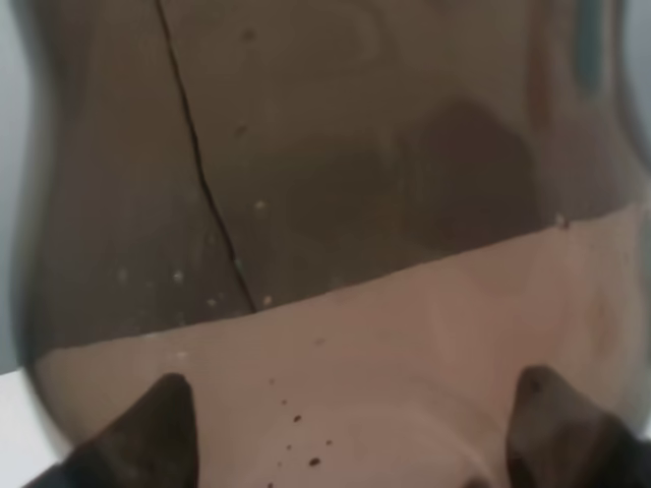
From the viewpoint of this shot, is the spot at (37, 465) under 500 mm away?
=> yes
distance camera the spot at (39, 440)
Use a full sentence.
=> Looking through the camera, the spot at (39, 440) is about 260 mm away.
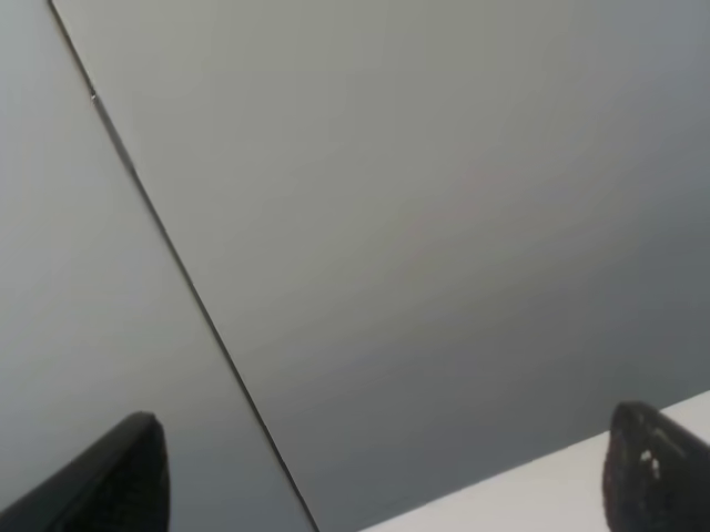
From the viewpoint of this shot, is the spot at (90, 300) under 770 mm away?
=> yes
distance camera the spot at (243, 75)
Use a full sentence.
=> Looking through the camera, the spot at (243, 75) is about 414 mm away.
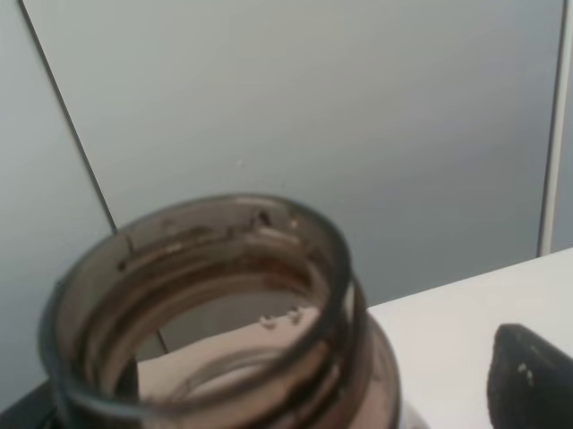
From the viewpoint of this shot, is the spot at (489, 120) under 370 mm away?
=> no
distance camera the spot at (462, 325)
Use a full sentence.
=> Looking through the camera, the spot at (462, 325) is about 315 mm away.
